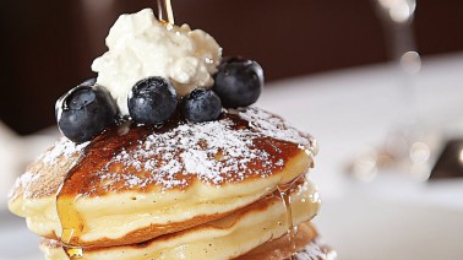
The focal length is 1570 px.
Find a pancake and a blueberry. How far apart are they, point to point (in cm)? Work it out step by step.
Pancake: pixel (158, 177), depth ≈ 46.1 cm
Blueberry: pixel (85, 112), depth ≈ 48.0 cm
Difference across the image ≈ 3.0 cm
Depth difference = 48.0 − 46.1 = 1.9 cm
Total distance = √(difference across the image² + depth difference²) = √(3.0² + 1.9²) = 3.6 cm
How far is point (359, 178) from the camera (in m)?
0.632
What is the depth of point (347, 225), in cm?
58.9
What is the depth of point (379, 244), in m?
0.566
